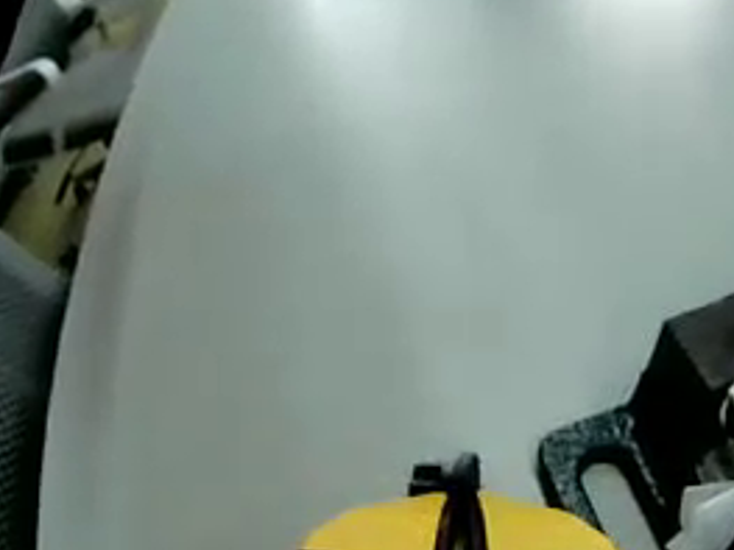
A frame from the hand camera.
In three-dimensional space, how far apart are the point at <168, 520> and the point at <26, 302>? 12.2 cm.
Between the point at <60, 34> and the point at <274, 512>, which is further from where the shot was taken? The point at <60, 34>.
please estimate depth for the point at <330, 297> 19.6 cm.
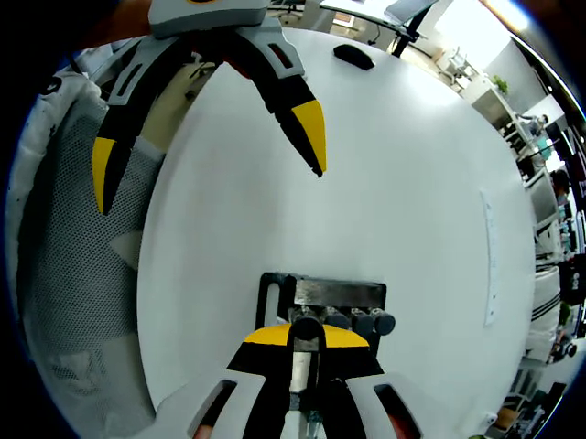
In three-dimensional space, how far apart are the point at <362, 340> and the point at <328, 338>? 1.7 cm.
Between the point at <201, 254> and the point at <261, 102>, which is further from where the shot was taken? The point at <261, 102>.
please estimate depth for the point at <362, 340> 8.2 cm.
